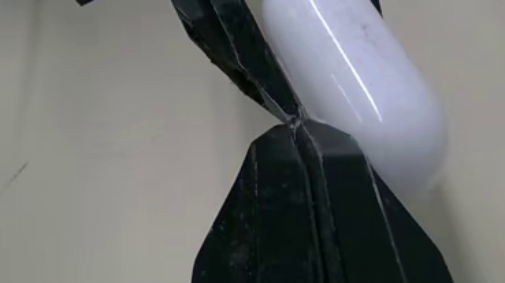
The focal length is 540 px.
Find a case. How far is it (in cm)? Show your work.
Location: (356, 66)
Opposite edges: (308, 112), (401, 47)
Span in pixels = sqrt((401 - 308)^2 + (112 - 47)^2) = 113 px
Physical span: about 2.3 cm
Distance from the camera = focal length * physical span / span in pixels = 540 * 2.3 / 113 = 11.0 cm
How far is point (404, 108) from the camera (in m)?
0.10
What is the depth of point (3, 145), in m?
0.26
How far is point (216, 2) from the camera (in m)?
0.13
